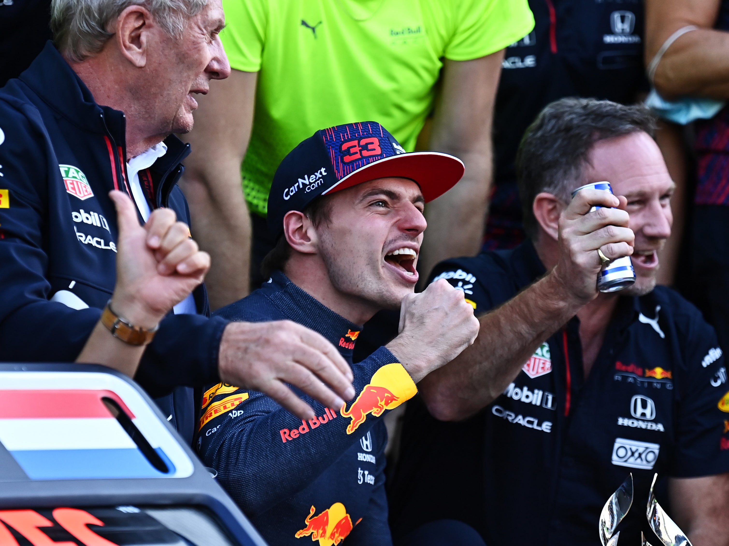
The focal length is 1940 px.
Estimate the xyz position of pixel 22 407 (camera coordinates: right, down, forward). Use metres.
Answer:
(-0.39, 0.16, 2.23)

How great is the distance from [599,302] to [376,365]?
226 cm

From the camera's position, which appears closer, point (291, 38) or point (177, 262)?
point (177, 262)

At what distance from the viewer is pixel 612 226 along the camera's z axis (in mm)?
4895

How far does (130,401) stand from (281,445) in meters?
1.36

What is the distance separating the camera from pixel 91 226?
3824 millimetres

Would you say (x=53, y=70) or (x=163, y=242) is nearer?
(x=163, y=242)

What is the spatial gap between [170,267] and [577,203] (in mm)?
2387

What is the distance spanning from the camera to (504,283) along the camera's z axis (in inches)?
235

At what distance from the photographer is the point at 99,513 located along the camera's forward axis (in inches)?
83.2

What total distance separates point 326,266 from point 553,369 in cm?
107

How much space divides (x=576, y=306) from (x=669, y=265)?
2315 millimetres

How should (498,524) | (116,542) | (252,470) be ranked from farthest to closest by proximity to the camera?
1. (498,524)
2. (252,470)
3. (116,542)

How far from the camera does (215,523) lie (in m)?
2.22

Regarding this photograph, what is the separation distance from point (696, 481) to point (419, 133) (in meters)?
1.72

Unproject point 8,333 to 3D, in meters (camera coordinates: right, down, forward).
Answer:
(-0.57, 0.10, 3.12)

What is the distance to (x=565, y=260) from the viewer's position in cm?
500

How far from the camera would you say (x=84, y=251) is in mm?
3730

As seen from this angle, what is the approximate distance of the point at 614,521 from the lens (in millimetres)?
5473

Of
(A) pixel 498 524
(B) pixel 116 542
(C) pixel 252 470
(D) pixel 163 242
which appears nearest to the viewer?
(B) pixel 116 542

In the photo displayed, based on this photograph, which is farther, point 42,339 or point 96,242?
point 96,242

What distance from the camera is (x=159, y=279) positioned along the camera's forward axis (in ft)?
9.09

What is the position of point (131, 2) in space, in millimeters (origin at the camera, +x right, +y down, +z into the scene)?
(-505, -588, 4211)
